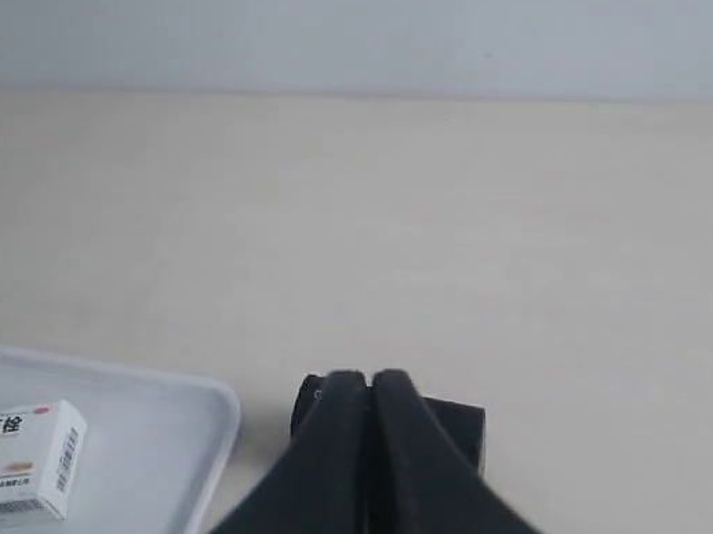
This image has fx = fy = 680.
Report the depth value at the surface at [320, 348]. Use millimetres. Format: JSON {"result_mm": 452}
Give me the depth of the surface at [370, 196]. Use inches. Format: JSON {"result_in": 21.5}
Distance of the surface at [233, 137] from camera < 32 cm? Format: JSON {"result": false}
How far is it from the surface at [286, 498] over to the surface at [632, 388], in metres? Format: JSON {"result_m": 0.366}
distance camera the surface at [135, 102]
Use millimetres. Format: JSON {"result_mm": 693}
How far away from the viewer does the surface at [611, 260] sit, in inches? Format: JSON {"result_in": 18.4}
